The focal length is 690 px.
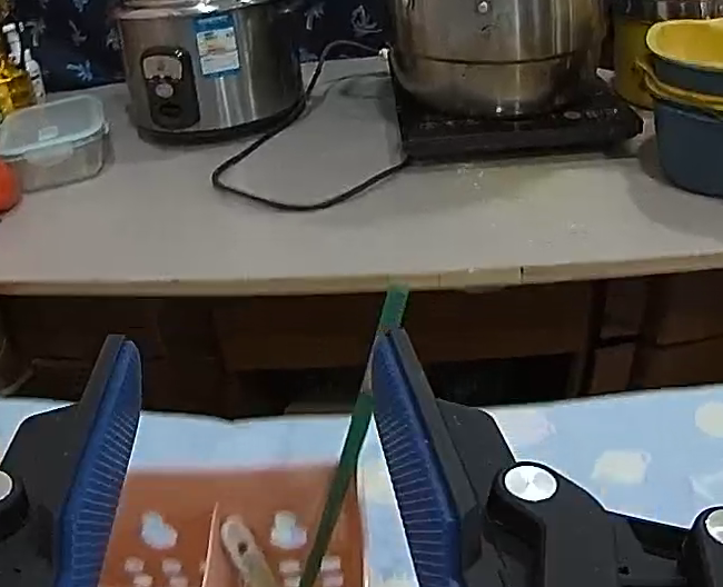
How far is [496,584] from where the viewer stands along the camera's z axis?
7.3cm

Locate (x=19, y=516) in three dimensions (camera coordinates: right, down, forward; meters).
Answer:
(-0.039, 0.028, 0.072)

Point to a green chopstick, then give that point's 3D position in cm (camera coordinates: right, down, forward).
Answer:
(342, 473), at (-0.6, 7.1, 26.4)

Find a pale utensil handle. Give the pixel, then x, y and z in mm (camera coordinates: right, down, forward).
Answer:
(253, 556), at (-44, 117, 287)

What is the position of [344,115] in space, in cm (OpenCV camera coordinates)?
(-2.1, -24.1, 91.6)

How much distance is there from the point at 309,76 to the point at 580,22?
19.47 inches

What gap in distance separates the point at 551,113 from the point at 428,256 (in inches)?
10.31

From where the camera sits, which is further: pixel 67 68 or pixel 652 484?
pixel 67 68

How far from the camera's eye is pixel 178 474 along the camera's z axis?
27.1cm

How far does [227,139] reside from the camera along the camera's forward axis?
87.7 cm

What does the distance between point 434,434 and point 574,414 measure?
0.407 m

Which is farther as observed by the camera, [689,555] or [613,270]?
[613,270]

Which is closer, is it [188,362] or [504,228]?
[504,228]

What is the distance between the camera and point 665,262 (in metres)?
0.579

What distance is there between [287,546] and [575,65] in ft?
2.078

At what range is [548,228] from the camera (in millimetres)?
635

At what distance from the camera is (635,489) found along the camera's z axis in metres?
0.406

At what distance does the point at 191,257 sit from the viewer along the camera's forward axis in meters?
0.642

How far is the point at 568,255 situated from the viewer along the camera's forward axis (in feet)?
1.956
